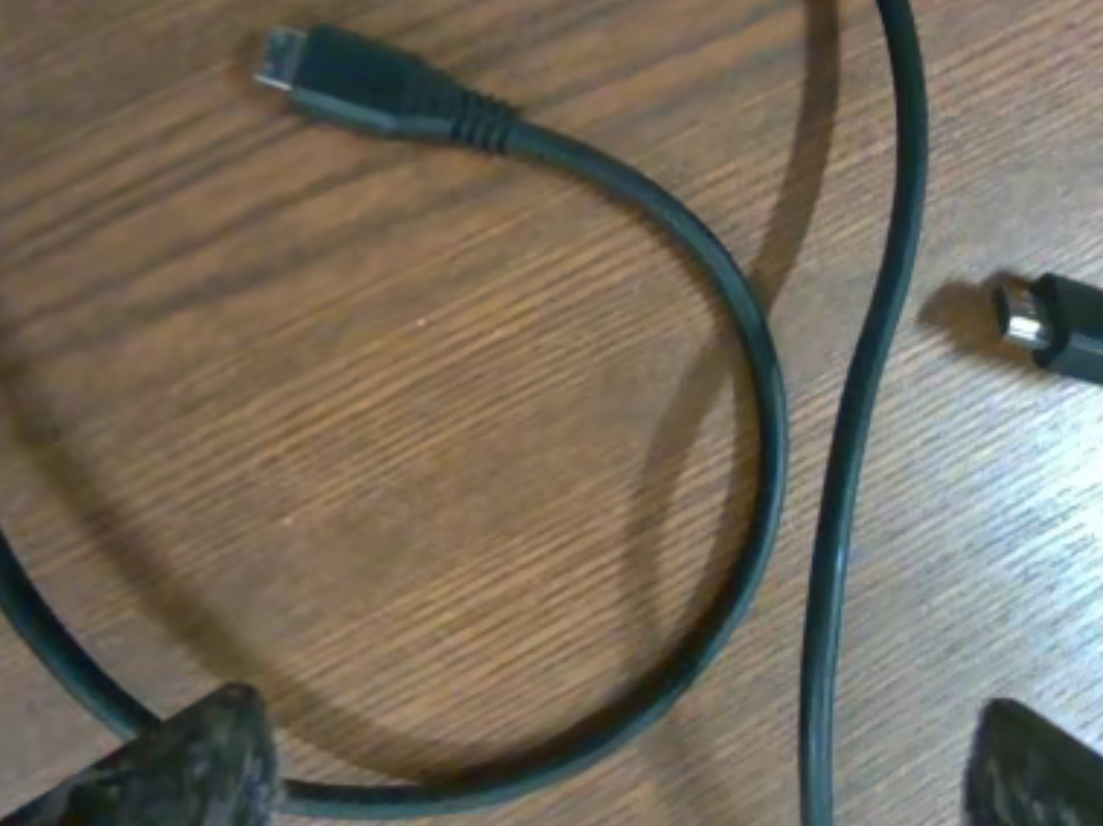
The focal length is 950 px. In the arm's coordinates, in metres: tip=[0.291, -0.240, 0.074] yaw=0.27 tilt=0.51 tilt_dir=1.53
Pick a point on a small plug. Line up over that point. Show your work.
Small plug: at (1092, 335)
Spot straight below the gripper: (560, 598)
Error right in the image ≈ 0.100 m
Error up in the image ≈ 0.051 m
Image right, in the arm's axes = (cos(yaw), sin(yaw)) = (cos(0.27), sin(0.27)) = (0.964, 0.267)
Image up, in the arm's axes = (-sin(yaw), cos(yaw)) = (-0.267, 0.964)
Move = error right · image right + error up · image up = 0.100 · (0.964, 0.267) + 0.051 · (-0.267, 0.964) = (0.083, 0.076) m
Goal = tip + move = (0.291, -0.240) + (0.083, 0.076) = (0.374, -0.164) m
Length of the move = √(0.083² + 0.076²) = 0.113 m
Already lined up (within 0.02 m)? 0.113 ≥ 0.02, so no
